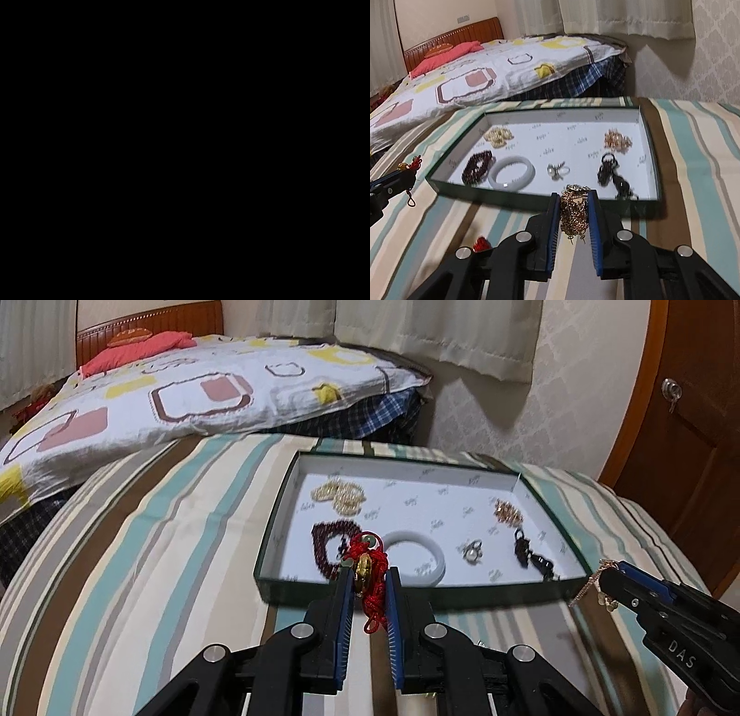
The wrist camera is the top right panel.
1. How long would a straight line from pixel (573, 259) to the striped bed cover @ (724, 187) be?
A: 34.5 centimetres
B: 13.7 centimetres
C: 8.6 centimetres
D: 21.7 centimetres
D
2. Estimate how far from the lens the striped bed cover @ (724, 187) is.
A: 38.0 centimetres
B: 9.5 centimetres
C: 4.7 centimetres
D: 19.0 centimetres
D
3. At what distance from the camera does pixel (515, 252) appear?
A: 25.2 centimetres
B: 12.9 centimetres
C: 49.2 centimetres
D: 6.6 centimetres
D
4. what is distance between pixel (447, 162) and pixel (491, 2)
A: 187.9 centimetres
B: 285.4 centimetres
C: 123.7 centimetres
B
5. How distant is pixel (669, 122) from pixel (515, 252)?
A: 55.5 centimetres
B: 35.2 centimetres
B
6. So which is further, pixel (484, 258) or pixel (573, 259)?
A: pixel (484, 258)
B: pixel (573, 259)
B
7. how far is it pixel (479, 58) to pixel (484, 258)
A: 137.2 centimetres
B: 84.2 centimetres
A
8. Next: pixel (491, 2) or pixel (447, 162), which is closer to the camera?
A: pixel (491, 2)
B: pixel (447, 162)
B
